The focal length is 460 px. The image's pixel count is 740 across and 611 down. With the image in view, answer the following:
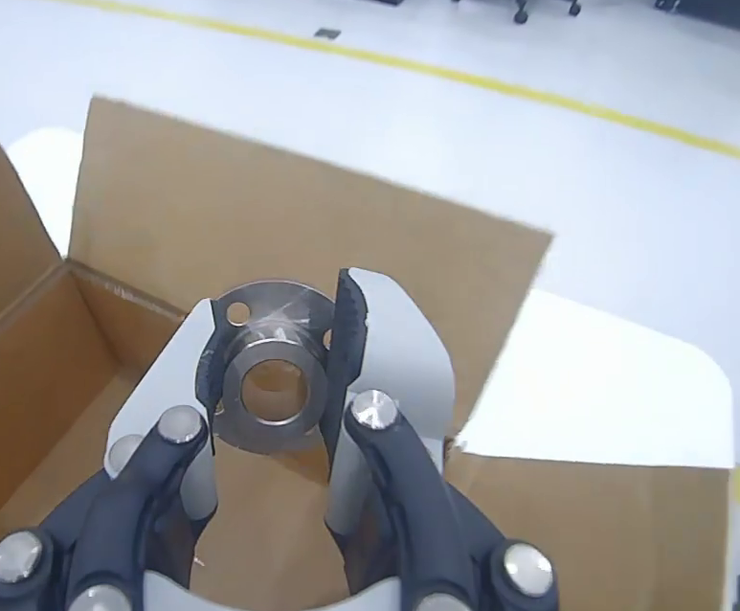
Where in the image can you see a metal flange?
(268, 390)

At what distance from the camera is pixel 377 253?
265mm

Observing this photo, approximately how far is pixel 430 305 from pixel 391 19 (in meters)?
2.66

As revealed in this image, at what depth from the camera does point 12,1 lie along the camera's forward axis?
7.439 ft

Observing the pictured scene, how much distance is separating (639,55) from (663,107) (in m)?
0.50

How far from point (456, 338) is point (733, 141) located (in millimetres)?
2435

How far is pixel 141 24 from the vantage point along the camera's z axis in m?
2.21

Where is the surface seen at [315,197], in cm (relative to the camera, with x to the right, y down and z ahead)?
(-3.4, -6.1, 26.6)

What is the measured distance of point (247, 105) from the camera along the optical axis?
185.1 cm

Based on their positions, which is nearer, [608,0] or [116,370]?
[116,370]

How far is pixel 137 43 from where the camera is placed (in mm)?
2088

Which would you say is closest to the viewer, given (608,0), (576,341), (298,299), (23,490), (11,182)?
(298,299)

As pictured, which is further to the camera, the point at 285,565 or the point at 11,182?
the point at 285,565

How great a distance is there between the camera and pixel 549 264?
1513mm

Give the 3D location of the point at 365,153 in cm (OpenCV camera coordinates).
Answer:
(-3.2, -55.9, 174.6)

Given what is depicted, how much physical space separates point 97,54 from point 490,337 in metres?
2.52

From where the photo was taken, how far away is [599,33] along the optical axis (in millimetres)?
2607

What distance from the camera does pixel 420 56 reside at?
2.24m
